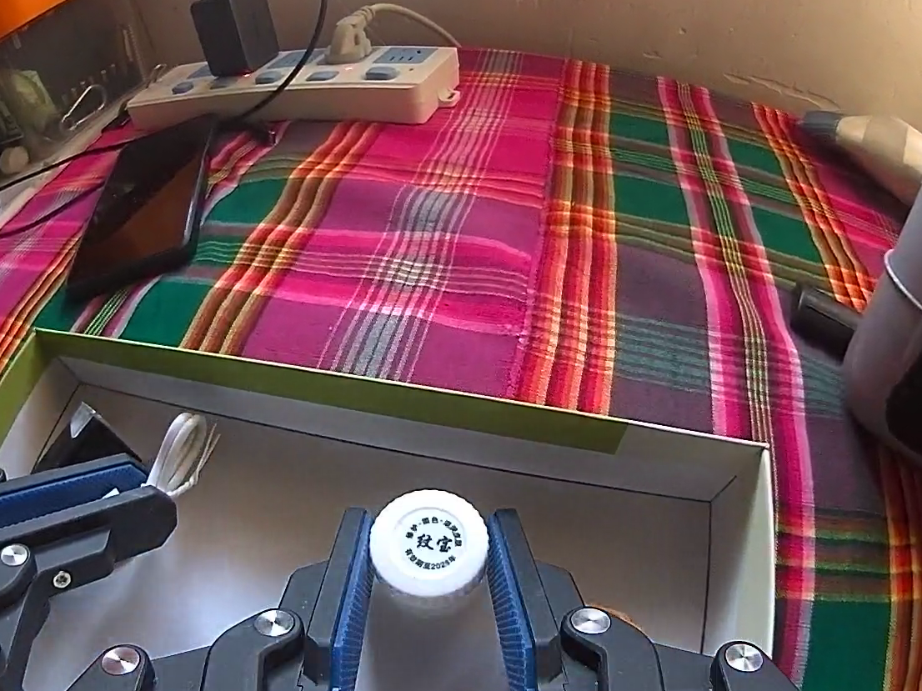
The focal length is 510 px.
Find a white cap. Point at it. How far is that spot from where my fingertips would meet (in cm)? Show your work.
Where the fingertips would meet: pixel (429, 536), depth ≈ 12.9 cm
White cap: pixel (426, 542), depth ≈ 11.1 cm
Ahead = object depth - fingertip depth = 11.1 - 12.9 = -1.8 cm
Right of the fingertips ≈ -0.1 cm
Down from the fingertips ≈ -0.4 cm
Distance = √(ahead² + right² + down²) = √((-1.8)² + (-0.1)² + (-0.4)²) = 1.8 cm
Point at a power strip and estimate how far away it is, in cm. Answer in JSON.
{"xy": [398, 82], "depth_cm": 25.0}
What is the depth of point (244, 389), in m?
0.144
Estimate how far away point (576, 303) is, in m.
0.180
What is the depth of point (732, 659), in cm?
6.3
